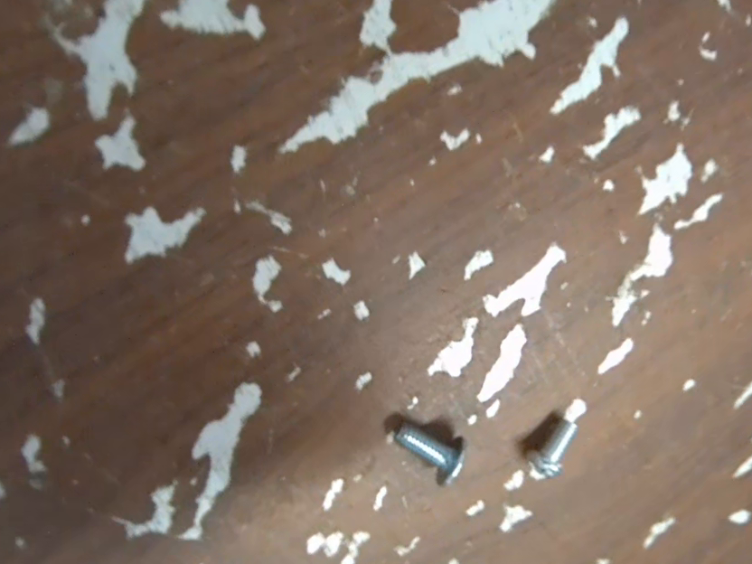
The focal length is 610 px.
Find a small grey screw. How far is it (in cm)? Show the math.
Location: (443, 455)
Opposite edges: (408, 422), (460, 469)
Size in the image = sqrt((460 - 408)^2 + (469 - 422)^2) = 70 px
Real size ≈ 1.6 cm
Depth = focal length * real size / size in the image = 610 * 1.6 / 70 = 13.9 cm
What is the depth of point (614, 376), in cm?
15.2
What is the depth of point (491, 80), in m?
0.126
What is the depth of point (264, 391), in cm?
12.7
